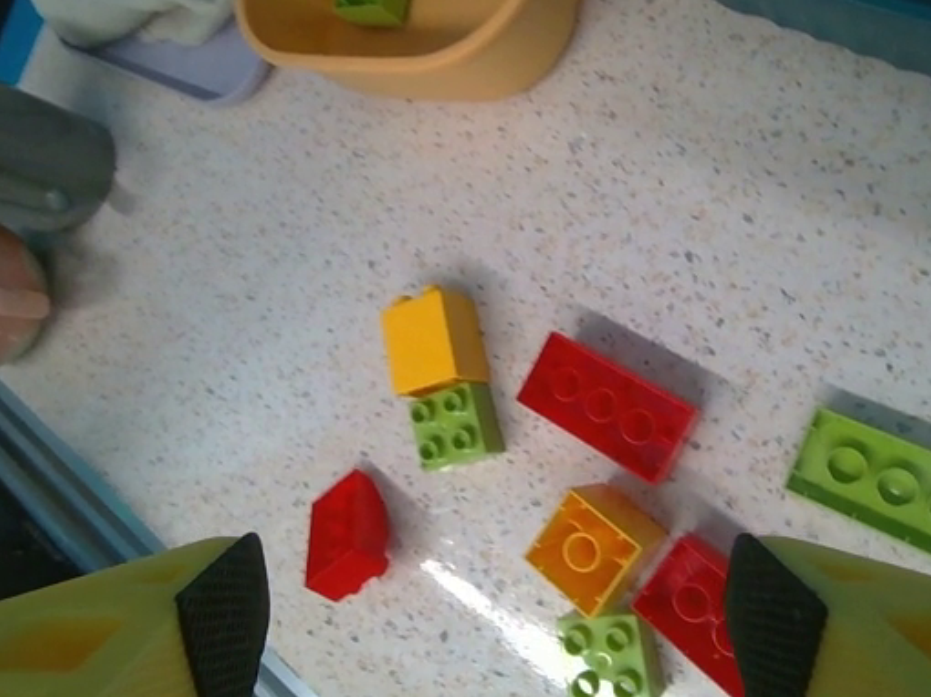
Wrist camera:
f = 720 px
Operator: To stop the long green brick at column 902, row 491 from being pushed sideways into the long red brick at column 606, row 405, which side of the long green brick at column 902, row 491 should a stopper go on, right or left, as the camera sees it?
Robot: Left.
Operator: Which way, rightward or leftward in the camera's view, must the long red brick at column 606, row 405 be slid to knock into the long green brick at column 902, row 491?
Robot: Rightward.
